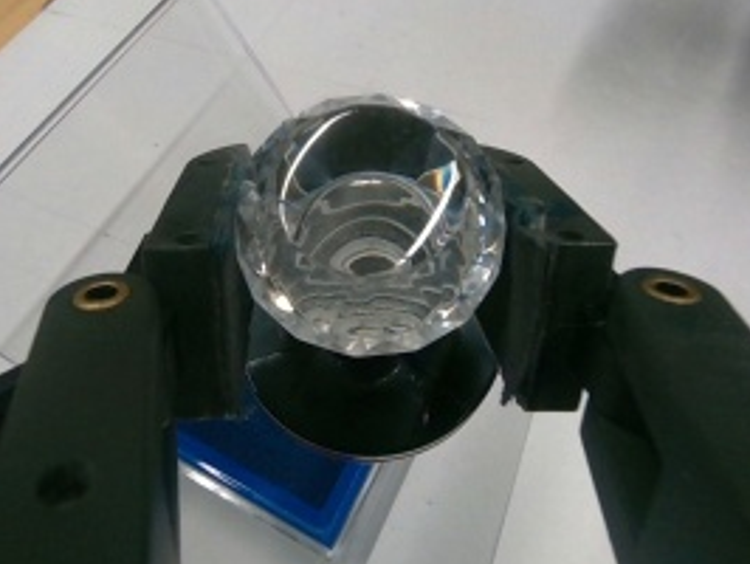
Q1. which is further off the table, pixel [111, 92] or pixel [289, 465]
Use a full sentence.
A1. The one that's higher is pixel [111, 92].

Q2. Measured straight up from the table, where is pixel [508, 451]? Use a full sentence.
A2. Measured up from the table, pixel [508, 451] is at 0.000 m.

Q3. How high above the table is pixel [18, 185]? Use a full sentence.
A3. Measured up from the table, pixel [18, 185] is at 0.085 m.

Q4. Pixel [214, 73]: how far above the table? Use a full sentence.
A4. Pixel [214, 73] is 0.064 m above the table.

